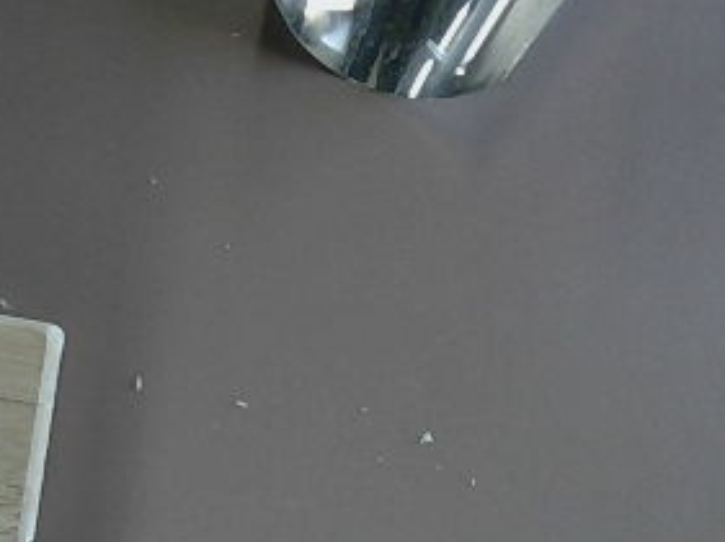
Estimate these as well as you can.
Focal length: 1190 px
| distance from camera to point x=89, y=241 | 12.8 in |
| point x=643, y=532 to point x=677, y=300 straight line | 2.6 in |
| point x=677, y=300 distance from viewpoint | 13.1 in |
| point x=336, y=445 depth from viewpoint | 12.9 in |
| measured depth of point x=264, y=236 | 12.9 in |
